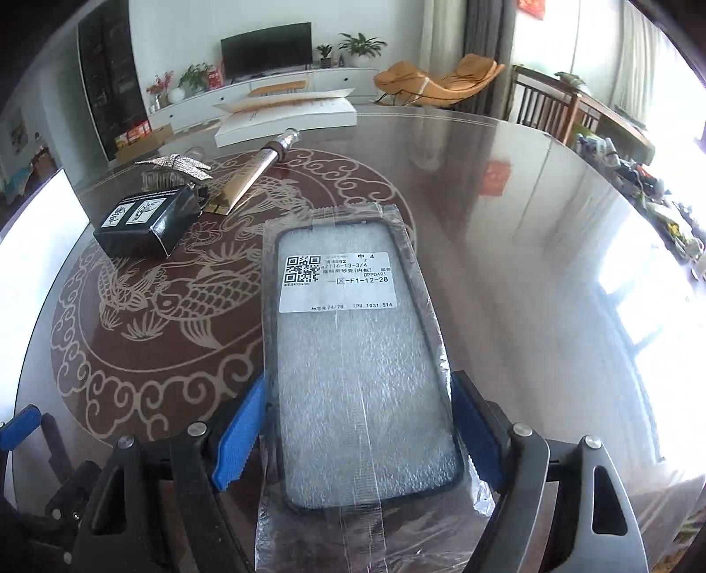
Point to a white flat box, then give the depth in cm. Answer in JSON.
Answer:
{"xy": [287, 117], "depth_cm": 31.0}

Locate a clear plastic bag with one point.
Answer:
[357,352]

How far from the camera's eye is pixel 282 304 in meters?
0.121

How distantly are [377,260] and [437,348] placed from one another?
0.053 meters

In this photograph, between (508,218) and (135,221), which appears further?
(508,218)

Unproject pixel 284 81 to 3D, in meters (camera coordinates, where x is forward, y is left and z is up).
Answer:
(1.867, 0.691, 2.098)

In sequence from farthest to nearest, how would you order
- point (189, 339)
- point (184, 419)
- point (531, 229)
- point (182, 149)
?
point (182, 149)
point (531, 229)
point (189, 339)
point (184, 419)

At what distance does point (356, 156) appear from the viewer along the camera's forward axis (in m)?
0.267

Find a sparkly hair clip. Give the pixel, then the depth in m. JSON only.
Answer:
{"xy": [177, 166], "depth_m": 0.181}

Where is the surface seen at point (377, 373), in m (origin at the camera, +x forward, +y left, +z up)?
(0.103, -0.008, -0.028)

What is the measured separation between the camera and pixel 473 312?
0.148 meters

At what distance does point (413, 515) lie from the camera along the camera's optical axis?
0.248 feet

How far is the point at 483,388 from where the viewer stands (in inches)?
4.79

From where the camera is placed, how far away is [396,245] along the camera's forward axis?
0.464 feet

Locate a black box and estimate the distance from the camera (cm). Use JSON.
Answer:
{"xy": [141, 225], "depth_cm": 15.3}

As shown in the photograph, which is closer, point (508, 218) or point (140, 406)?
point (140, 406)

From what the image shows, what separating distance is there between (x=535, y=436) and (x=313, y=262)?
0.121 meters

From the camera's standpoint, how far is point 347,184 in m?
0.227

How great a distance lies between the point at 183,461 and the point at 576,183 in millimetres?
499

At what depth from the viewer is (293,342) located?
111mm

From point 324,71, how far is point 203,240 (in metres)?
2.720

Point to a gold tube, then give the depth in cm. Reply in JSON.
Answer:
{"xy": [256, 172], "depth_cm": 22.6}
